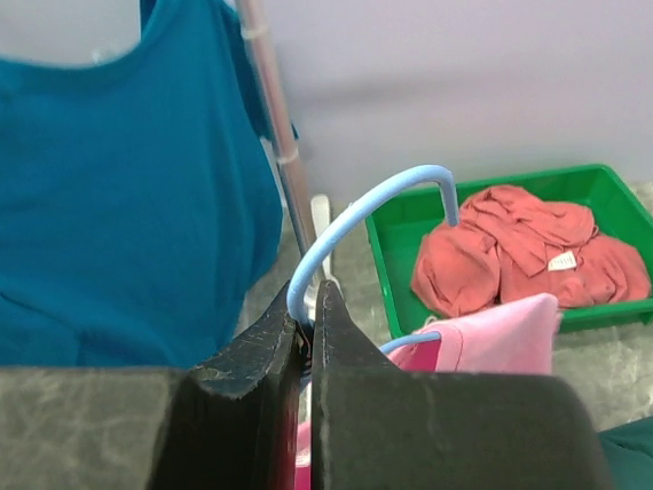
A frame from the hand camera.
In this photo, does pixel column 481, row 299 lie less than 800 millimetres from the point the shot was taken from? yes
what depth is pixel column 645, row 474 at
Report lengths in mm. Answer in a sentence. That's 415 millimetres.
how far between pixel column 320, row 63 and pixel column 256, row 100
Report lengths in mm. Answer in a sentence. I'd say 99 millimetres.
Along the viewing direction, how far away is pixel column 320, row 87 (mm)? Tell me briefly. Roughly 619 millimetres.
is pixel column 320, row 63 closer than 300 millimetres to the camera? no
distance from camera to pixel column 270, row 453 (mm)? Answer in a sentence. The depth is 63 millimetres.
